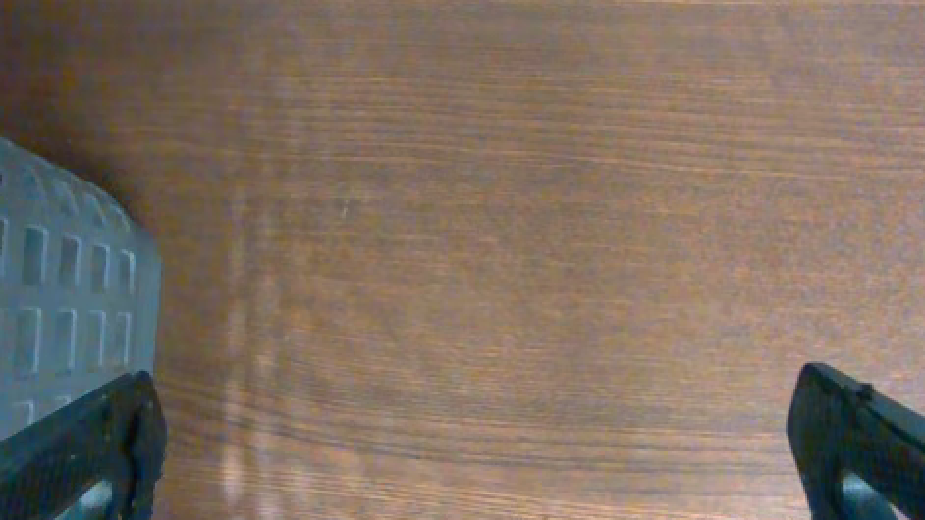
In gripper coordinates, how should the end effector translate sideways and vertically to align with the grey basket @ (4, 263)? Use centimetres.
18.4 to the left, 6.5 down

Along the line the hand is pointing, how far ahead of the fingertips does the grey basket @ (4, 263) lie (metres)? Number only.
0.133

